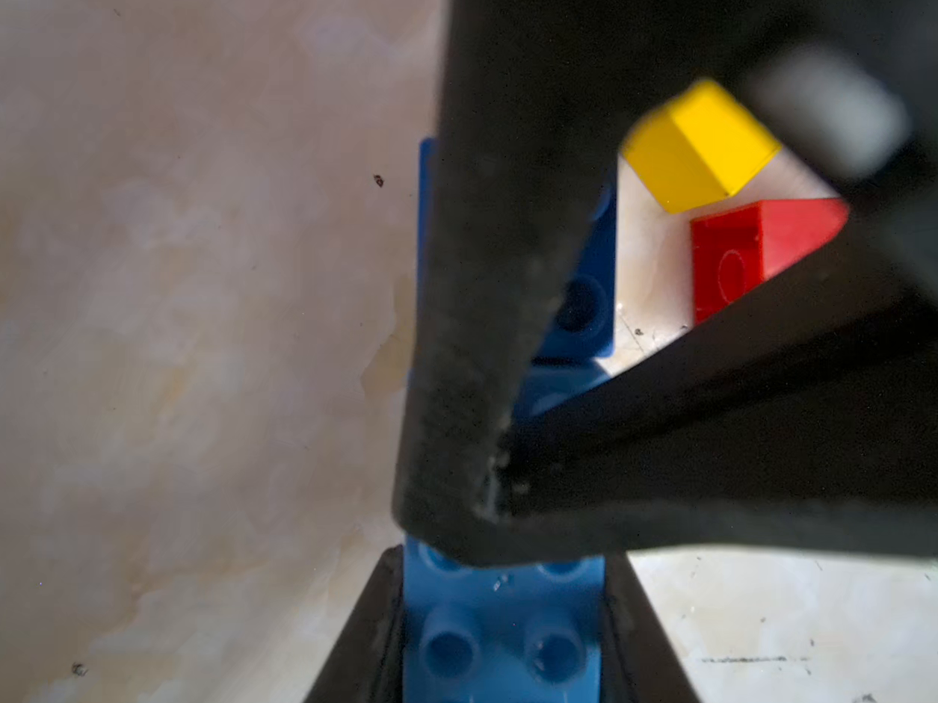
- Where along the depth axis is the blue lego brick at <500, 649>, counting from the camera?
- 7.6 cm
